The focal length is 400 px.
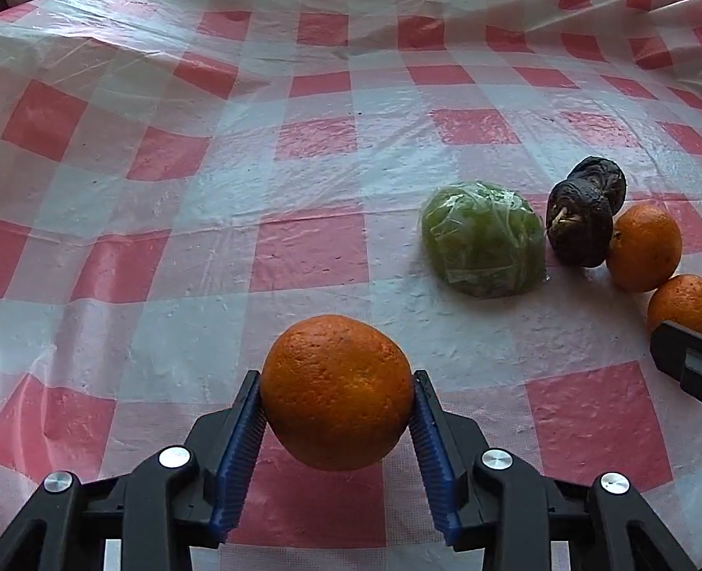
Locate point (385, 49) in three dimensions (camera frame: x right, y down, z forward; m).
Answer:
(0.041, -0.263, 0.393)

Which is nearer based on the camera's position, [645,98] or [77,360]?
[77,360]

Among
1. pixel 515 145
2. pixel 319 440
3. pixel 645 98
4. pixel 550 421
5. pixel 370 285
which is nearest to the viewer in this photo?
pixel 319 440

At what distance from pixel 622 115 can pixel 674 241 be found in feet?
0.728

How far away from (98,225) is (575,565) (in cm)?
28.9

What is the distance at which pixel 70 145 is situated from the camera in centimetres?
23.3

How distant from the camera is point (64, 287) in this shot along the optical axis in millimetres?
195

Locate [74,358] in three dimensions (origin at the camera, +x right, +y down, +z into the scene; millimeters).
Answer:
(-136, 37, 162)

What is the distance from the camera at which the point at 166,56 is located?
0.288 metres

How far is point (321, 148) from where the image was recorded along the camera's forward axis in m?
0.261

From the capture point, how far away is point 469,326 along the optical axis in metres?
0.162

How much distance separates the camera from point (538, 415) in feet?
0.436

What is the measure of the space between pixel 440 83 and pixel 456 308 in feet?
0.809

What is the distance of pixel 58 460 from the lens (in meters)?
0.121

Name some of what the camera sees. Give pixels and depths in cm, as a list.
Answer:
- glossy red-and-white checked cloth (311, 164): 24.9 cm
- orange (337, 391): 9.5 cm

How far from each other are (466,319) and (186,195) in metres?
0.189

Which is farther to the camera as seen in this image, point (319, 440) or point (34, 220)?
point (34, 220)

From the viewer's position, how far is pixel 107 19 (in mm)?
277
